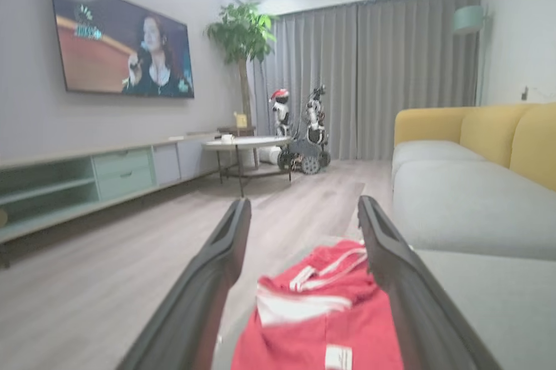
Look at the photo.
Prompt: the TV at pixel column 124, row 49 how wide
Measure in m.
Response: Maybe 0.720 meters.

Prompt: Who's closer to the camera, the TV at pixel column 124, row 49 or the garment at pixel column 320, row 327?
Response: The garment sits closer.

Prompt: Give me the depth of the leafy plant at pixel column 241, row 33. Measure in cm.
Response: Around 317.4 centimeters.

